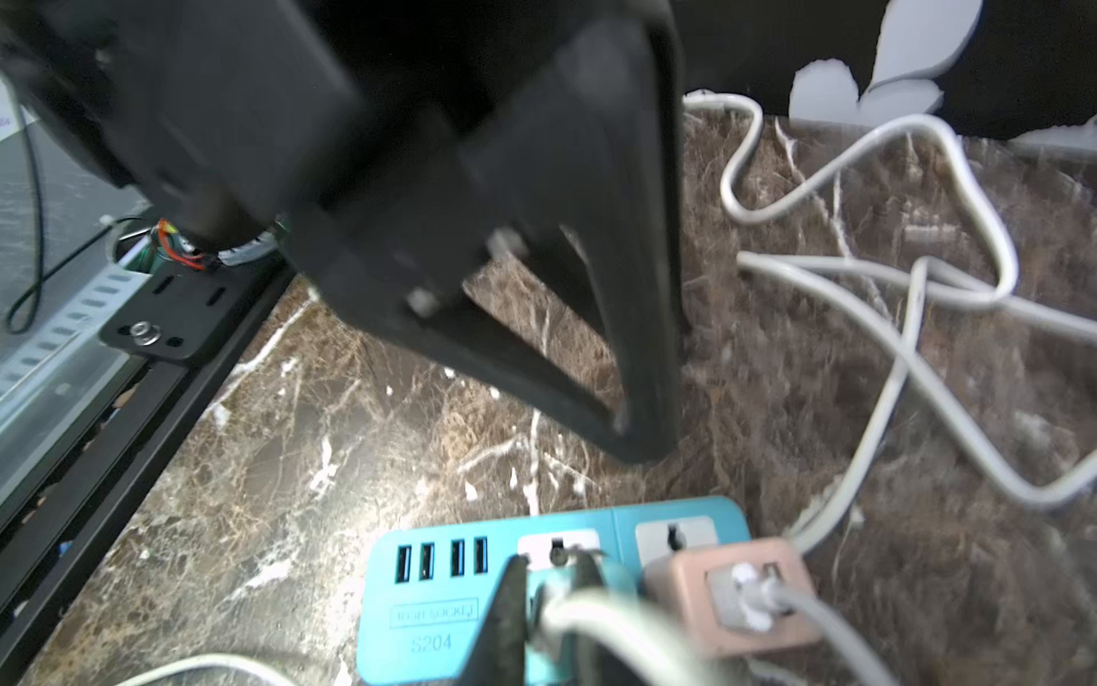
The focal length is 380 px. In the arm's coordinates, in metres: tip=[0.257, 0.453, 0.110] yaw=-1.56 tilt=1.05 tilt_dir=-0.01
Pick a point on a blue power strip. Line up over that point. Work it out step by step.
Blue power strip: at (432, 570)
Where the gripper would land: (545, 572)
Offset right in the image ≈ -0.043 m
Offset up in the image ≈ 0.006 m
Image right, in the arm's axes = (cos(yaw), sin(yaw)) = (cos(-1.56), sin(-1.56)) = (0.011, -1.000)
Image up, in the arm's axes = (-sin(yaw), cos(yaw)) = (1.000, 0.011)
Move = offset right × image right + offset up × image up = -0.043 × (0.011, -1.000) + 0.006 × (1.000, 0.011) = (0.006, 0.043) m
Goal = tip + move = (0.257, 0.453) + (0.006, 0.043) = (0.263, 0.496) m
Length of the move = √(0.006² + 0.043²) = 0.043 m
Lined up to begin with (within 0.02 m)? 0.043 ≥ 0.02, so no
